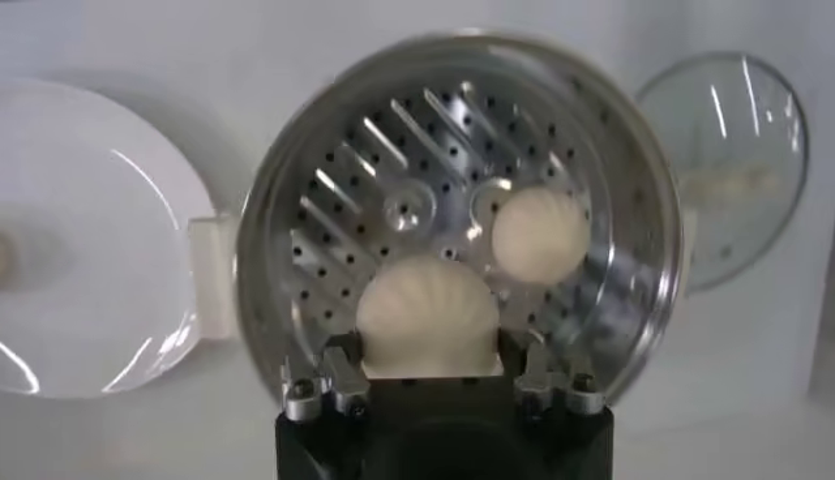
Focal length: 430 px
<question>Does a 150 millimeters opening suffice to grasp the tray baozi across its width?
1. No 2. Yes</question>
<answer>2</answer>
